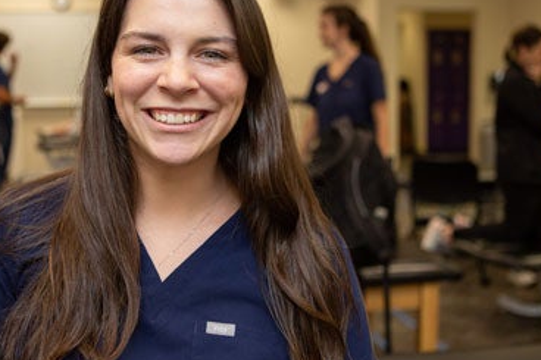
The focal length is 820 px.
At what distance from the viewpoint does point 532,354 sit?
1.90 m

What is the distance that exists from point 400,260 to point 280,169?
7.03 feet

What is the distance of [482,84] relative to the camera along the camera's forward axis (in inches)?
393

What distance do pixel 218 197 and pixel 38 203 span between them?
263 millimetres

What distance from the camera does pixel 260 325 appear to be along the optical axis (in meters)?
1.12

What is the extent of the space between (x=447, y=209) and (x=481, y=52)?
11.6ft

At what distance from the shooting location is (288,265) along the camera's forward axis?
3.79ft

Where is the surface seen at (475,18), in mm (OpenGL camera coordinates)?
(2468, 1952, -9947)

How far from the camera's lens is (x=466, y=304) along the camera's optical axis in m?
4.73

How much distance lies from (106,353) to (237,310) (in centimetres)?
18

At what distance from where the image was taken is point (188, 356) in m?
1.08

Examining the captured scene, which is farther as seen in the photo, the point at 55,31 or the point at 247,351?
the point at 55,31

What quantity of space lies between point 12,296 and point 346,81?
3429 millimetres

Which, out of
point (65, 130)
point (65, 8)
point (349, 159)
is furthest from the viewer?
point (65, 8)

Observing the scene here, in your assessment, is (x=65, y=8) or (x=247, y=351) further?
(x=65, y=8)

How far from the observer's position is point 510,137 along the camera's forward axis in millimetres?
4322

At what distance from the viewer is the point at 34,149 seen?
9.83m

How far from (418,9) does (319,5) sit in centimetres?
125

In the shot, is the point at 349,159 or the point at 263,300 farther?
the point at 349,159

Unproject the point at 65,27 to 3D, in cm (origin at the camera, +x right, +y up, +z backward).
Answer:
(-247, 184, -966)

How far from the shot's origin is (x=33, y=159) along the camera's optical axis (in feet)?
32.2

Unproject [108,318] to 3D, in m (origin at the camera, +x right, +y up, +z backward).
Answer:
(-0.21, -0.18, -1.07)

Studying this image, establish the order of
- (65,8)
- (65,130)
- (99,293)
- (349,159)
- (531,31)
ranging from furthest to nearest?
(65,8), (65,130), (531,31), (349,159), (99,293)
